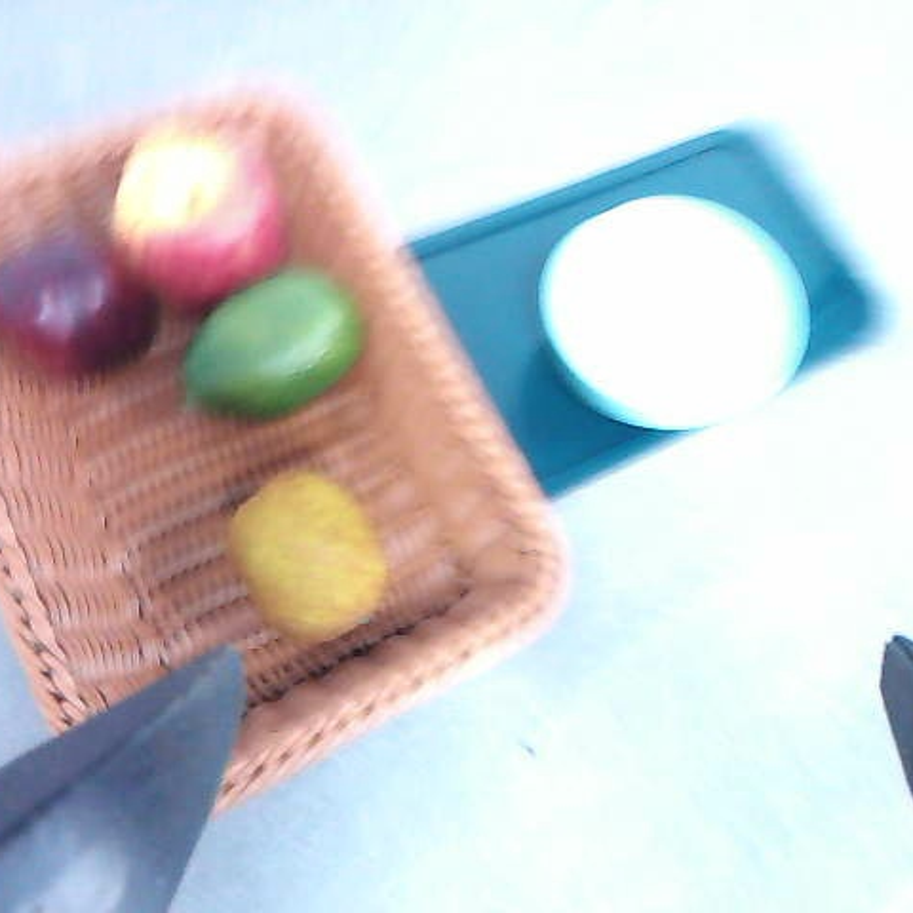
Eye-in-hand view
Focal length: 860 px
Q1. Would you mind estimating how wide the yellowish fruit is?
A1. Probably around 5.4 centimetres.

Q2. What is the distance between the camera and the yellowish fruit?
A2. The yellowish fruit sits about 34.8 centimetres away.

Q3. If you measured straight from the mint-teal bowl seen at (676, 310) to the yellowish fruit seen at (309, 552) with a ruler, what would you get?
A3. Roughly 22.4 centimetres in a straight line.

